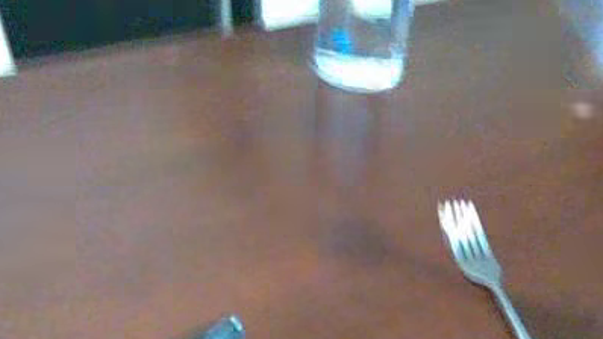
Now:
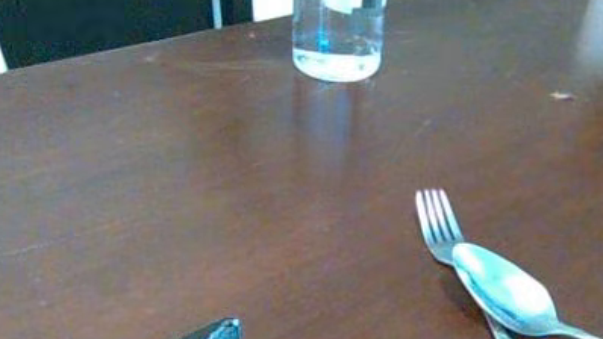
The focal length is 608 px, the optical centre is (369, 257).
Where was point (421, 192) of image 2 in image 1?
[449, 203]
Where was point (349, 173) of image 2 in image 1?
[373, 182]
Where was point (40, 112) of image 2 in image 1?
[56, 110]
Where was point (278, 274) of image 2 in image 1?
[302, 285]
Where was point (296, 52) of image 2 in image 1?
[318, 56]
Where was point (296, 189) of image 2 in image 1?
[319, 198]
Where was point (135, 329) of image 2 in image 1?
[156, 338]
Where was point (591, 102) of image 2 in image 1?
out of view
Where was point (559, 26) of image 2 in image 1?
[580, 40]
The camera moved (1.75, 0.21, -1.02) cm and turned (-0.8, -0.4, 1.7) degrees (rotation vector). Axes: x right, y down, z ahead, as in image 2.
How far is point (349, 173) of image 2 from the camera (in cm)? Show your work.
Match in image 1: (373, 182)
Lens distortion: small
Corrected for the turn = (373, 182) rotated by (0.8, 0.4, -1.7) degrees = (375, 173)
Parallax in x = 375 - 349 = 26 px
Pixels from centre = 375 - 369 = 6 px
Depth = (focal length * move right - pixels from centre * move ahead) / parallax = (608 * 1.75 - 6 * (-1.02)) / 26 = (1064 - (-6.12)) / 26 = 1070.12 / 26 = 41.2 cm
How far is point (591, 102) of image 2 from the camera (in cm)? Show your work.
Match in image 1: out of view, so can't triangulate
Depth by eye ~ 51.4 cm
